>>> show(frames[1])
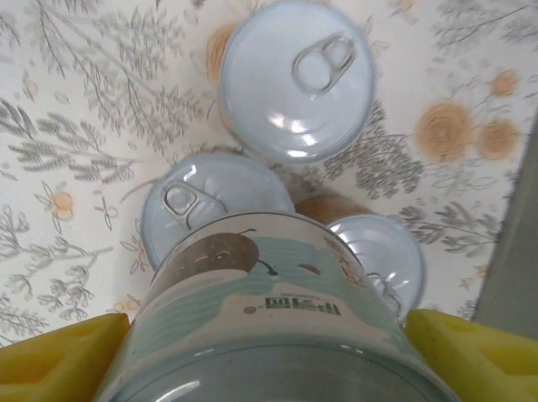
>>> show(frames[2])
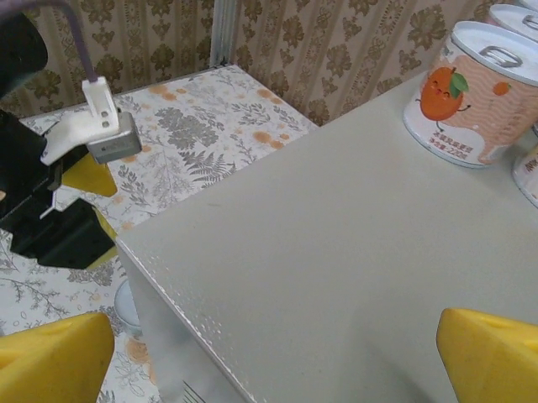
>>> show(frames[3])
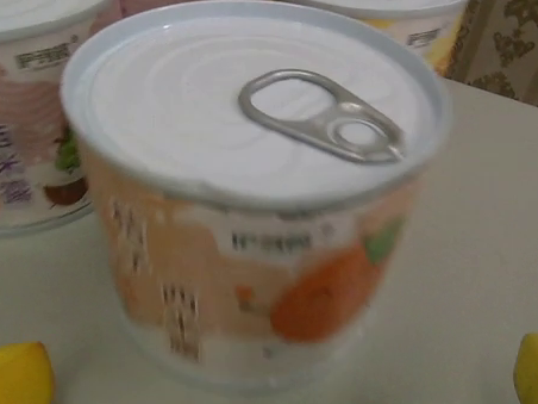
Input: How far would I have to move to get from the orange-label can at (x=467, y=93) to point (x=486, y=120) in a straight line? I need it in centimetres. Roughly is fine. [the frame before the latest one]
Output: 2 centimeters
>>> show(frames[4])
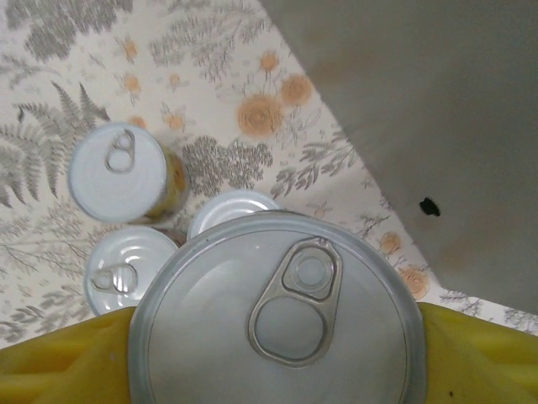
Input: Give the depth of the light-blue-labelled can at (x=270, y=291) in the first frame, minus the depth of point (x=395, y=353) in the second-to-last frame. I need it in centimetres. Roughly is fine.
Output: -5 centimeters
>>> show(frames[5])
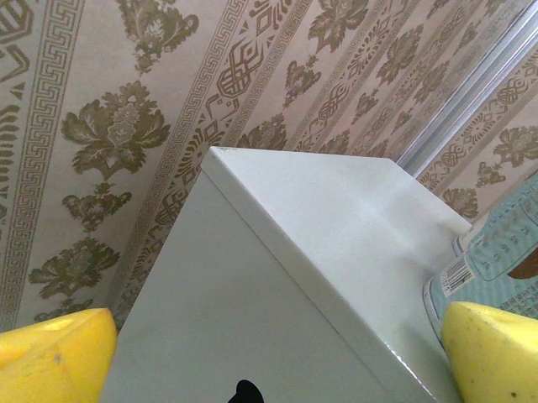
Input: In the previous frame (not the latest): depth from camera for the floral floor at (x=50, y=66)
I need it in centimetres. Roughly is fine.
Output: 32 centimeters
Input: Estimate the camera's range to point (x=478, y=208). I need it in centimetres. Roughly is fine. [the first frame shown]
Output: 26 centimeters
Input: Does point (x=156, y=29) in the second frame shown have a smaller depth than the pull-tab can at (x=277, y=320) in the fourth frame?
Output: No
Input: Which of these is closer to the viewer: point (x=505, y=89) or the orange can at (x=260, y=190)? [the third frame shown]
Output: The orange can at (x=260, y=190)
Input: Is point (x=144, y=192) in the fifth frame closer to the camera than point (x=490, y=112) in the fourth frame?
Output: No
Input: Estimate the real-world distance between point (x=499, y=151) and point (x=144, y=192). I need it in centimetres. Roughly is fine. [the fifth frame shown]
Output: 59 centimeters
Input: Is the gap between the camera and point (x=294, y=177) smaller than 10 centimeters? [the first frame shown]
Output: No
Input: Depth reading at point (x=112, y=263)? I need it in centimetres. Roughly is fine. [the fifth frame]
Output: 30 centimeters
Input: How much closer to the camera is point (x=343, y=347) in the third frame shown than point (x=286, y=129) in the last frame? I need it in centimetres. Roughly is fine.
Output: 21 centimeters
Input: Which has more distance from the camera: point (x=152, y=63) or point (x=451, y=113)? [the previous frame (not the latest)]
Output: Point (x=152, y=63)
